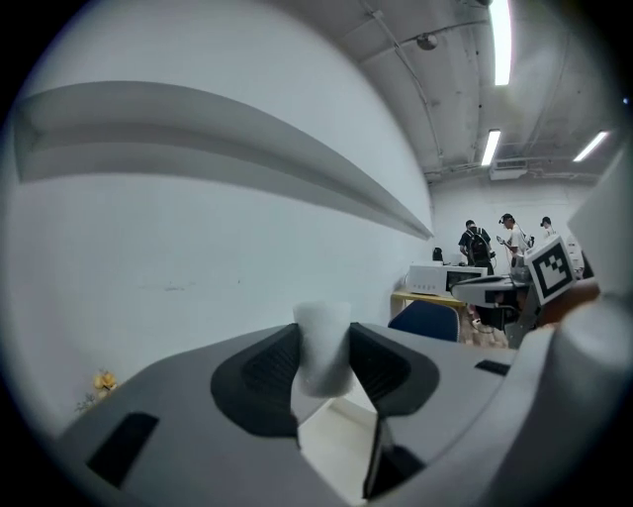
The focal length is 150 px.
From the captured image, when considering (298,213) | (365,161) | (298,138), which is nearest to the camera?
(298,138)

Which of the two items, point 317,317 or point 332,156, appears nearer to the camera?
point 317,317

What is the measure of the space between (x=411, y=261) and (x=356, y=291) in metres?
1.475

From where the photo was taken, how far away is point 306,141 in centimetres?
40.2

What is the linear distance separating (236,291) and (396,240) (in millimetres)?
1398

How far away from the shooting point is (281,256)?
49.9cm

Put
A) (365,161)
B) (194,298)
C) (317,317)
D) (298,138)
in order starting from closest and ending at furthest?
(317,317) → (194,298) → (298,138) → (365,161)

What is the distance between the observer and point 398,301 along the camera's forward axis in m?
1.423

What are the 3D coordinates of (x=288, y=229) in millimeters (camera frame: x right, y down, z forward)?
(-106, -84, 518)

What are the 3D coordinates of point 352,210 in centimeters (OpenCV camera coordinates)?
(19.3, -23.9, 80.9)

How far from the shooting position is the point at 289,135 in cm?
37.0

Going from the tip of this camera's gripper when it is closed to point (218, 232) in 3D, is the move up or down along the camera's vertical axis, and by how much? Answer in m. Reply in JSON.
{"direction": "up", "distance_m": 0.110}

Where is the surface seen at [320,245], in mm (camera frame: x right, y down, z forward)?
(12, -34, 631)

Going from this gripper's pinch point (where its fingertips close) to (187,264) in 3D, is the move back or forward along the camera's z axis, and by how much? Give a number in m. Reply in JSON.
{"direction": "forward", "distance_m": 0.192}

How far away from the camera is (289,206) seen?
0.518 meters

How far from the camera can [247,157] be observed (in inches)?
15.78

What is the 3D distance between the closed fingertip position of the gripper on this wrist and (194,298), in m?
0.388

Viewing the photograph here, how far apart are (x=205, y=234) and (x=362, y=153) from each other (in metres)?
0.699

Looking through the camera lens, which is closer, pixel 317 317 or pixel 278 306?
pixel 317 317

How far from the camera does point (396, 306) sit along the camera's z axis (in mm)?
1383

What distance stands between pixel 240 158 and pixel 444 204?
487.6cm

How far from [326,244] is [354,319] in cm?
49.5

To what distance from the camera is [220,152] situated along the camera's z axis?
34.0cm

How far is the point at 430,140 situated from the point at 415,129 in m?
0.466

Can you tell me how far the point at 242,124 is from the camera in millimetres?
300

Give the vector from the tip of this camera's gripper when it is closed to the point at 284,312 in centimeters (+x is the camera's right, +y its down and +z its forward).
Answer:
(-12.8, 15.7, 39.1)

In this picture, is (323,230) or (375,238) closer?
(323,230)
